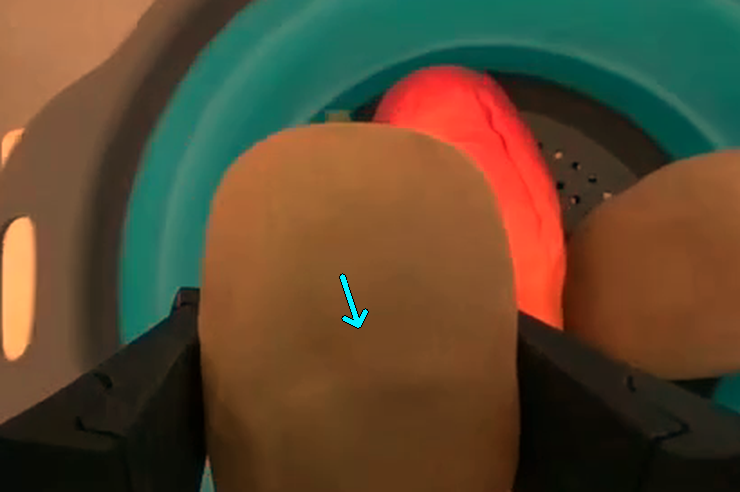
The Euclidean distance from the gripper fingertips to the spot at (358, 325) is 0.032 metres.
